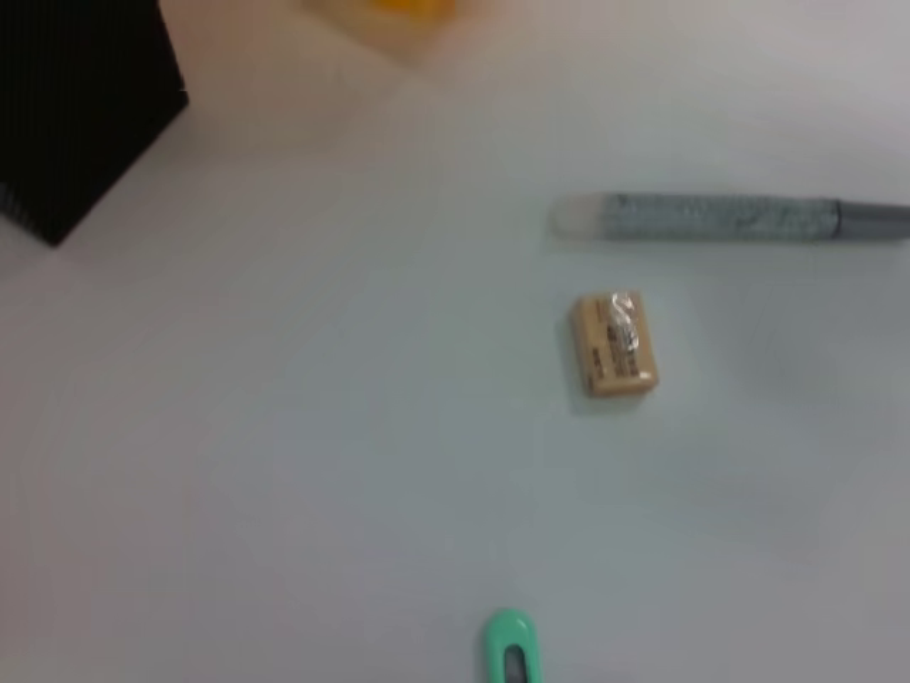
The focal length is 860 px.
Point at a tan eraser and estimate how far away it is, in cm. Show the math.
Location: (607, 320)
Opposite edges: (604, 293), (623, 393)
Size in pixels = sqrt((623 - 604)**2 + (393 - 293)**2) = 102 px
True size ~ 3.5 cm
Depth = focal length * true size / size in pixels = 860 * 3.5 / 102 = 29.5 cm
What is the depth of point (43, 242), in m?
0.292
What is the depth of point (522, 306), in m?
0.299
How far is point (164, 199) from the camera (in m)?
0.301
